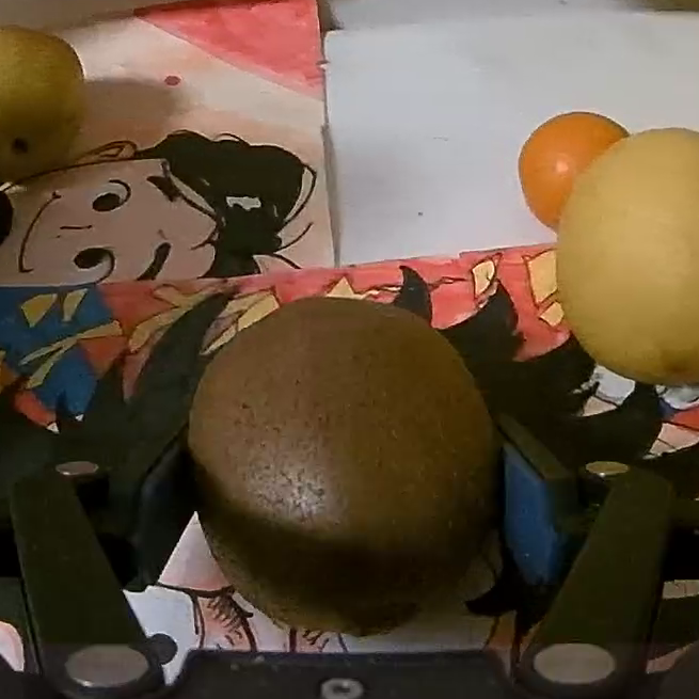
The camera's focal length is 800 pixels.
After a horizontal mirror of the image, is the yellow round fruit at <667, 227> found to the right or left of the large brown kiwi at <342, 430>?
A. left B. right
A
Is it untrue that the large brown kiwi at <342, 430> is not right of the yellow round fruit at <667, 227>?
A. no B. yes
A
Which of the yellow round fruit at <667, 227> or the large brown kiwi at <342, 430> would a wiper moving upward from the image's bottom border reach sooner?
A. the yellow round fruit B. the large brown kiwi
B
